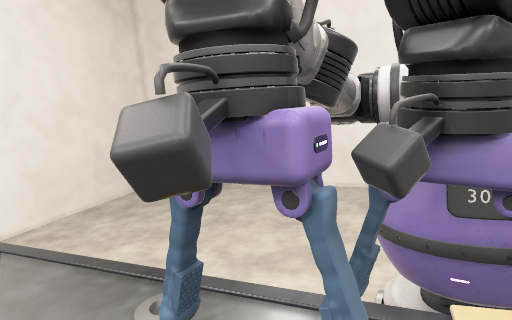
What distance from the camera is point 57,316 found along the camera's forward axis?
21.04 inches

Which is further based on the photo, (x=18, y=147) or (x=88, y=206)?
(x=88, y=206)

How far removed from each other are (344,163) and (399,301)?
3.419 m

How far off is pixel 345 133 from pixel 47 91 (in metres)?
3.432

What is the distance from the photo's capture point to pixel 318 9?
400.0 centimetres

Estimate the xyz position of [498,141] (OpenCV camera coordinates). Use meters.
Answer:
(0.127, -0.010, 0.185)

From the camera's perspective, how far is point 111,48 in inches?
188.23

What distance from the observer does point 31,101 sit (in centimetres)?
381.8

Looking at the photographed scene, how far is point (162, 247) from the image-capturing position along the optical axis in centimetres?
296.0

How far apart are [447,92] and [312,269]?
90.54 inches

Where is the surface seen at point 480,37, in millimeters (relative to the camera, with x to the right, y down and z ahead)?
(110, -60, 173)

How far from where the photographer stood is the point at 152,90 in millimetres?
5268

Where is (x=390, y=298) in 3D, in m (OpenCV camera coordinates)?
(0.346, 0.357, 0.910)

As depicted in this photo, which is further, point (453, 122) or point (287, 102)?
point (453, 122)

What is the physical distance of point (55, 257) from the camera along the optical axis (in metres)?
0.742

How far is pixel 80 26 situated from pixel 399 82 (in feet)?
15.314

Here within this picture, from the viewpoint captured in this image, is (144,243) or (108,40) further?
(108,40)

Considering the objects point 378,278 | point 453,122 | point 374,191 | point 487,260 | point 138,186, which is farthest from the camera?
point 378,278

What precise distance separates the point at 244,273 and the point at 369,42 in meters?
2.828

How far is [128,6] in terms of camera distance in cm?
505.9

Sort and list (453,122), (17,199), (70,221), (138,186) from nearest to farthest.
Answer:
(138,186)
(453,122)
(17,199)
(70,221)

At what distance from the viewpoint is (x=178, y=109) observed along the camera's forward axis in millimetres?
103

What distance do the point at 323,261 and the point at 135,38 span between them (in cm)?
562.2
